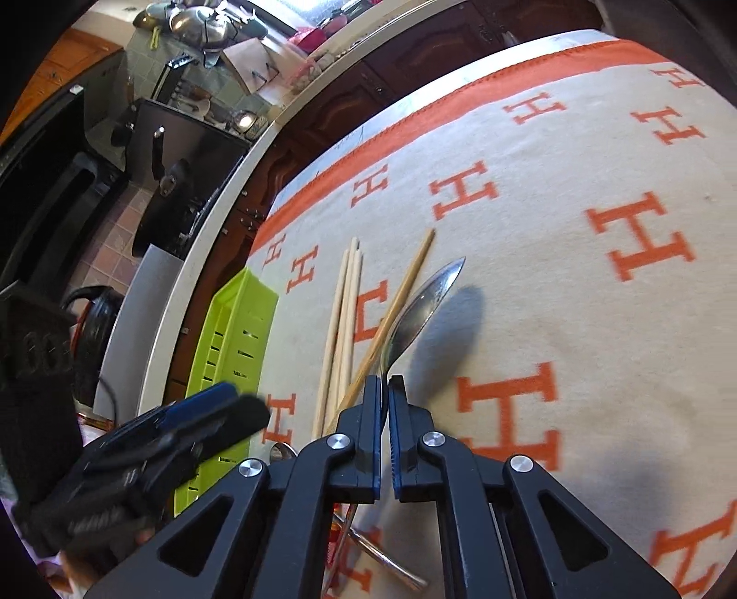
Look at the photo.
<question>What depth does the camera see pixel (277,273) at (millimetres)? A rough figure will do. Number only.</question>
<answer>321</answer>
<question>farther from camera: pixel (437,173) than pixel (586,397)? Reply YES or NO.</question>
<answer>YES</answer>
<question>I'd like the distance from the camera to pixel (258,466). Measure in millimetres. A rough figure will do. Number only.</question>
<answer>64</answer>
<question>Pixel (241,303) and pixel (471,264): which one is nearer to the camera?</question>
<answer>pixel (471,264)</answer>
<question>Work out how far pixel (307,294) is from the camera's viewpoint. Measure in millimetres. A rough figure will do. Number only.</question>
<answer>249</answer>
